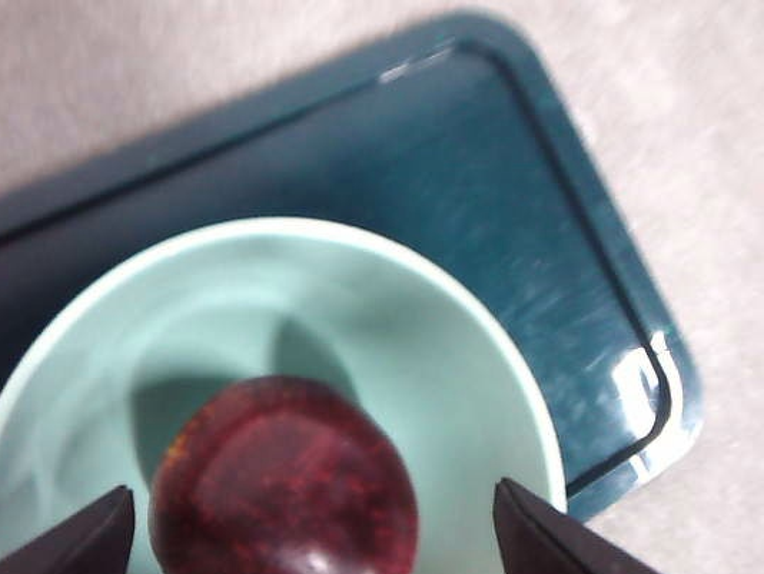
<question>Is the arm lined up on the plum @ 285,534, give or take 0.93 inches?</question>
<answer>Yes.</answer>
